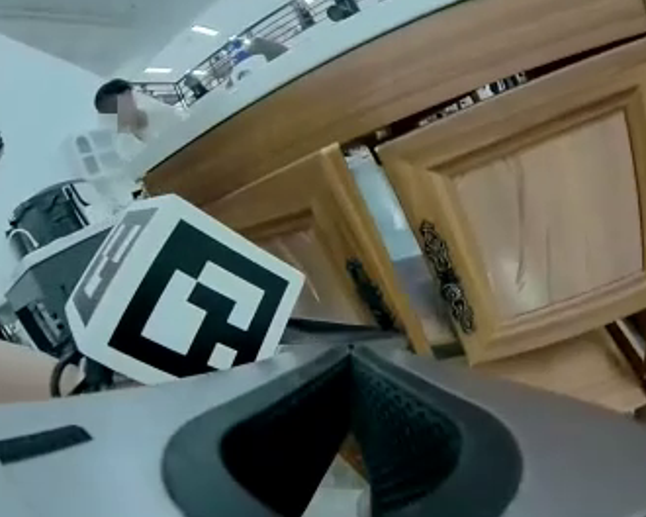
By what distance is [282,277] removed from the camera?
12.8 cm

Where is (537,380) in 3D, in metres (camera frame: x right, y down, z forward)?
(0.397, 0.251, 0.471)

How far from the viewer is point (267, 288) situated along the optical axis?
0.408ft

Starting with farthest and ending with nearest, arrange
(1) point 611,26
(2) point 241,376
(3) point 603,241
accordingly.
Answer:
(3) point 603,241, (1) point 611,26, (2) point 241,376

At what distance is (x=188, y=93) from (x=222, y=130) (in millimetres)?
7723

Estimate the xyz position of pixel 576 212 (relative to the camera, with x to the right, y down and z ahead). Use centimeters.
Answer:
(23.1, -3.4, 21.0)

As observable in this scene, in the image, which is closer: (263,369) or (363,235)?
(263,369)

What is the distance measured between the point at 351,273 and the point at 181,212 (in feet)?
0.477

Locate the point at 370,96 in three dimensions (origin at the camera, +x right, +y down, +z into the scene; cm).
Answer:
(3.8, -13.5, 22.0)

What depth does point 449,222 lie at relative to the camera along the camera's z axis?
0.816 feet

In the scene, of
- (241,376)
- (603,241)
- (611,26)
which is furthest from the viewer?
(603,241)

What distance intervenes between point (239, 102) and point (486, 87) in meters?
0.227

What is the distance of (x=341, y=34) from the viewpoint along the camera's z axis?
200 millimetres

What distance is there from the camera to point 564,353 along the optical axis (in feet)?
1.563

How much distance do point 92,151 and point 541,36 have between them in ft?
14.719

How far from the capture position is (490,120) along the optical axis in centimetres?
19.5

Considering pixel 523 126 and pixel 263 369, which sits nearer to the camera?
pixel 263 369

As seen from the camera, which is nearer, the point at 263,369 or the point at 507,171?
the point at 263,369

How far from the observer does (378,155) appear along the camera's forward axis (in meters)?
0.241

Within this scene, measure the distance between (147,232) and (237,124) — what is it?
0.206 m

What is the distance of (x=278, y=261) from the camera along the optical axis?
0.422 ft

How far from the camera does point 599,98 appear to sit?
0.503 feet

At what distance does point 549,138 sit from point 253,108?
27.1 cm
